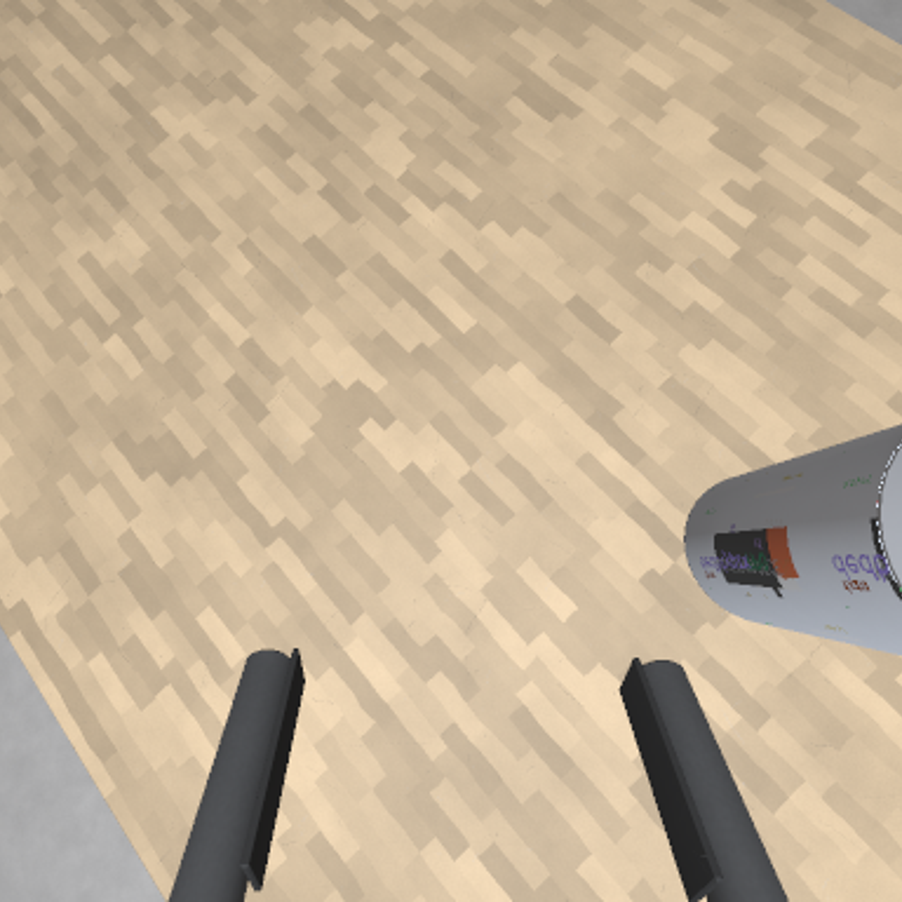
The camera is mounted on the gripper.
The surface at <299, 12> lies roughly 410 mm from the fingertips.
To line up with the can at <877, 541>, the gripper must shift right.
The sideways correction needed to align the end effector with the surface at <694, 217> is 134 mm to the right.
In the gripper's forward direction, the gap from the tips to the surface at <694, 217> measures 235 mm.
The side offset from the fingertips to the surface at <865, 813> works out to 173 mm to the right.
